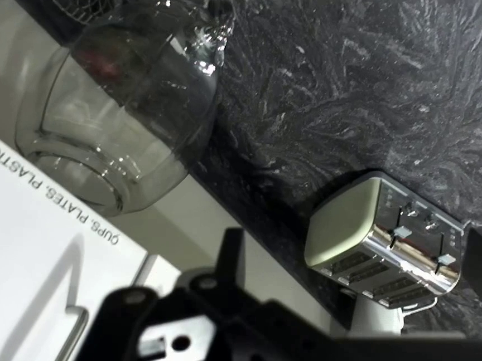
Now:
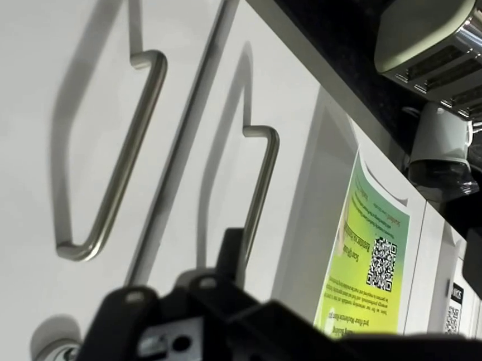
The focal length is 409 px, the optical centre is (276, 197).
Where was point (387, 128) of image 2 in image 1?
[327, 308]
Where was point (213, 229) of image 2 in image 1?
out of view
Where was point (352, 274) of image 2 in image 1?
out of view
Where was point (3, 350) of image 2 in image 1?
out of view
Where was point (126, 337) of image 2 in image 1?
on the gripper
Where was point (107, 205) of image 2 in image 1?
out of view
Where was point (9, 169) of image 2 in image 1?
out of view
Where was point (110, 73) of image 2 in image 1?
[49, 319]
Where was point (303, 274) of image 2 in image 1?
out of view
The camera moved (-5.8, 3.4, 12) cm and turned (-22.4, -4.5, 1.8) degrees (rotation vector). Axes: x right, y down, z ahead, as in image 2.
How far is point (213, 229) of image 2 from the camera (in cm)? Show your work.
Same point in image 1: out of view, so can't triangulate
Estimated depth ≈ 26.2 cm
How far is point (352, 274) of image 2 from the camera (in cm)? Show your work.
Same point in image 1: out of view, so can't triangulate
Estimated depth ≈ 40.4 cm
